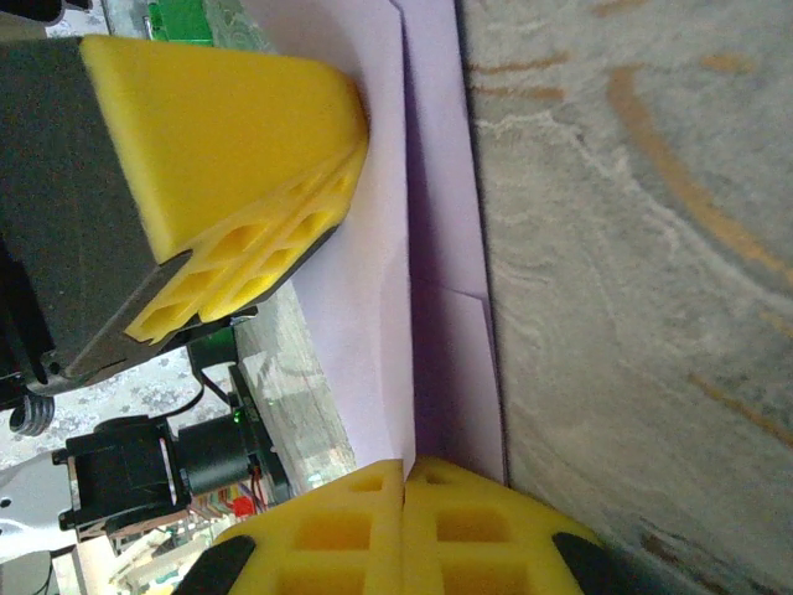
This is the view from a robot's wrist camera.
(1) From the hand camera, give the sheet at pixel [409, 223]'s vertical offset from the gripper centerline. (in centimetres) No need to be exact. Leave out the unit. Positive means up.
Solution: 5
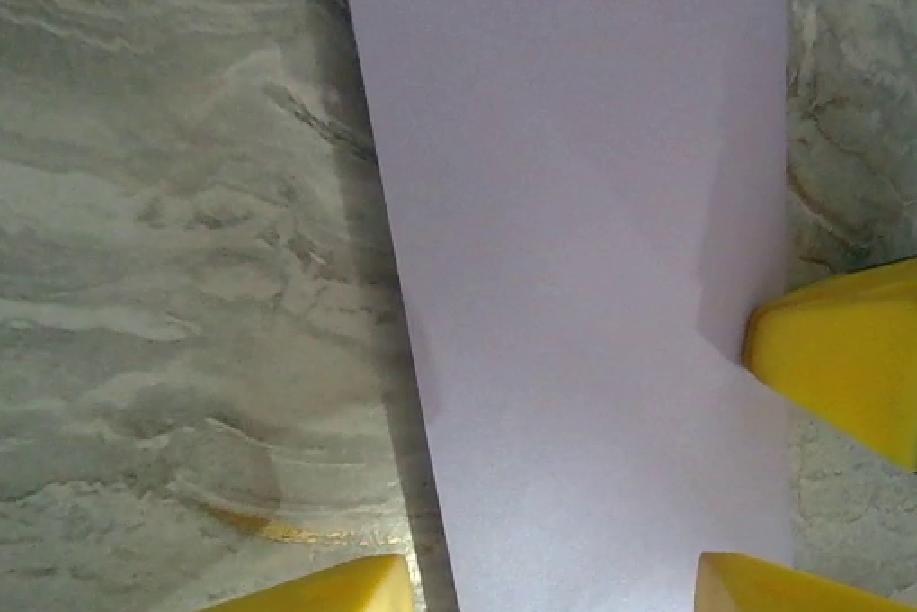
(2) From the hand camera, give the paper at pixel [569, 256]'s vertical offset from the gripper centerline. (in centimetres) No need to be exact. Leave out the unit. Count up as positive.
Solution: 3
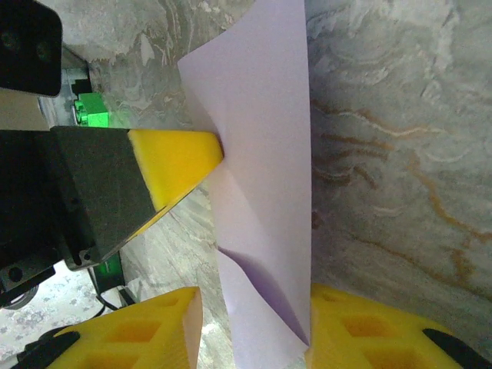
(3) From the hand camera, give the paper at pixel [260, 146]'s vertical offset from the gripper centerline. (in centimetres) No need to be exact. Leave out the unit. Count up as positive.
Solution: 4
